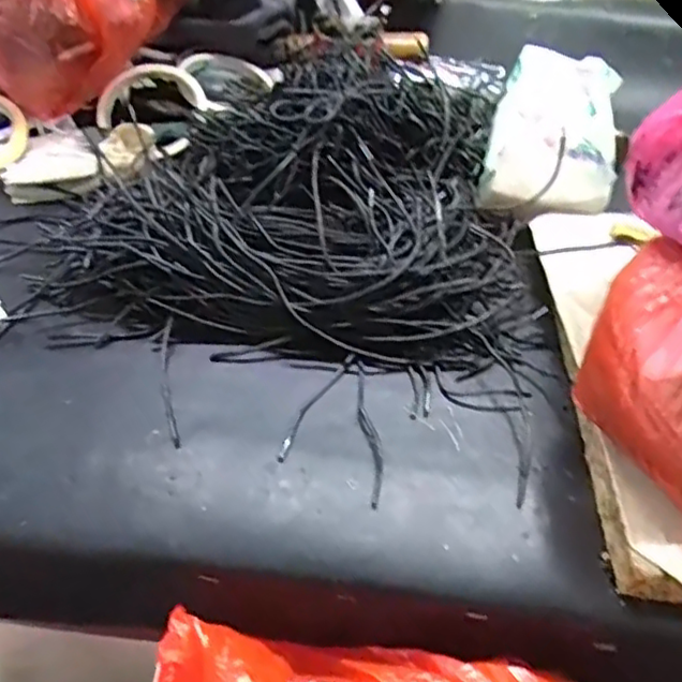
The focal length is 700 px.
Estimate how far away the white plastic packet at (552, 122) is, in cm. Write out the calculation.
Edges: (528, 44), (528, 218)
Real size: about 13.6 cm
Apparent size = 218 - 44 = 174 px
Depth = focal length * real size / apparent size = 700 * 13.6 / 174 = 54.7 cm
